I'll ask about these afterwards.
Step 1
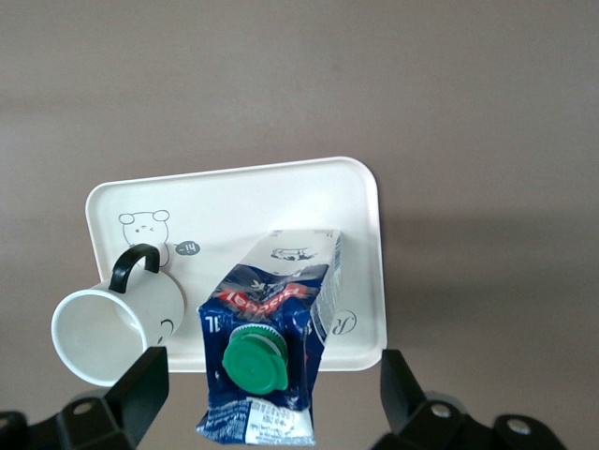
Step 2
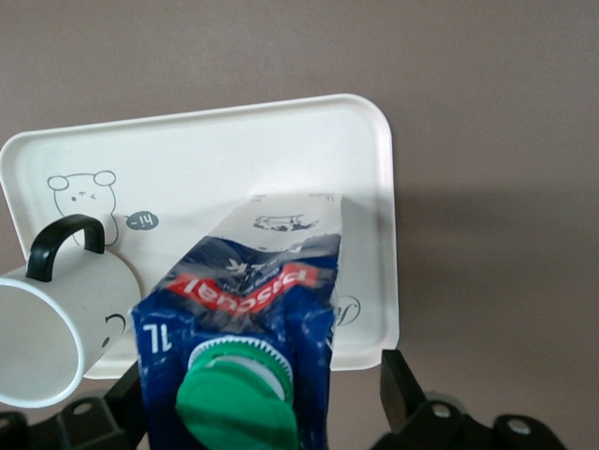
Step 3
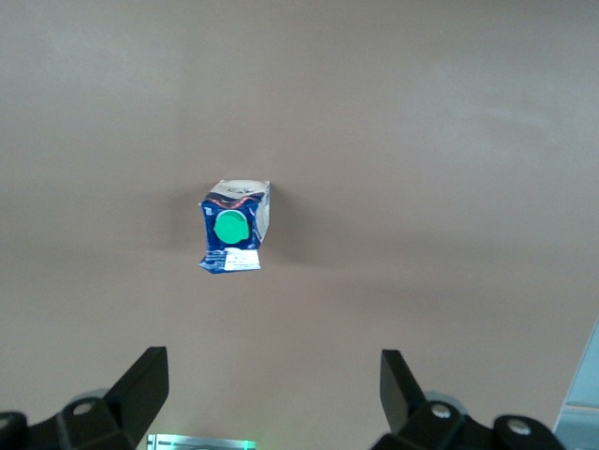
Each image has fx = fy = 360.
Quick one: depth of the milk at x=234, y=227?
0.338 metres

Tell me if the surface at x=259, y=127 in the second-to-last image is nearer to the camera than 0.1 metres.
No

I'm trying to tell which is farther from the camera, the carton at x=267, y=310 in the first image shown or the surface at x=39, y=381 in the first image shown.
The surface at x=39, y=381 in the first image shown

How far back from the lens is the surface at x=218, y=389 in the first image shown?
0.183 metres

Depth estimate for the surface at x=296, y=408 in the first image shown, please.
0.175 metres

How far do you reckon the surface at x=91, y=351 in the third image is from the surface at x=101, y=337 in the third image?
0.032 metres

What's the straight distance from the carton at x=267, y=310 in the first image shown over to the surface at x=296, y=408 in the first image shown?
0.051 metres

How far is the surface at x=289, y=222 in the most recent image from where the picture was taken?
0.565 metres

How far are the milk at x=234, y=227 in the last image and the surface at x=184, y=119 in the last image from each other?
0.262 metres

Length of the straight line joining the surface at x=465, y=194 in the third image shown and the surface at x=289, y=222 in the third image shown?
0.280 metres

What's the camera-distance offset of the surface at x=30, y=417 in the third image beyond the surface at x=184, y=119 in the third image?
0.101 metres

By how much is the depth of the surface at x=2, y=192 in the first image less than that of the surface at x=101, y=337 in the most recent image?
0.187 metres

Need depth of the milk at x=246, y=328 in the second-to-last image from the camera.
0.101 metres

